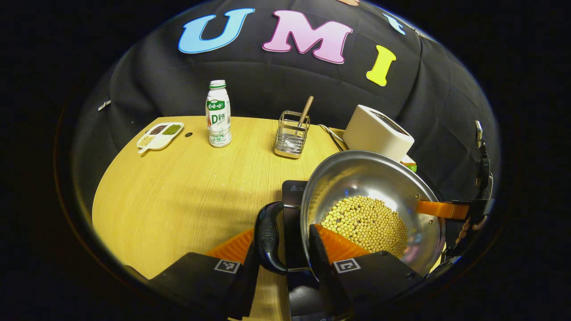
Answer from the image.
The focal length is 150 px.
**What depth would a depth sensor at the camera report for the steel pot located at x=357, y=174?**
about 228 mm

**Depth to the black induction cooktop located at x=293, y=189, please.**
about 220 mm

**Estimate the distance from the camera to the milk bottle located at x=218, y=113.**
about 298 mm

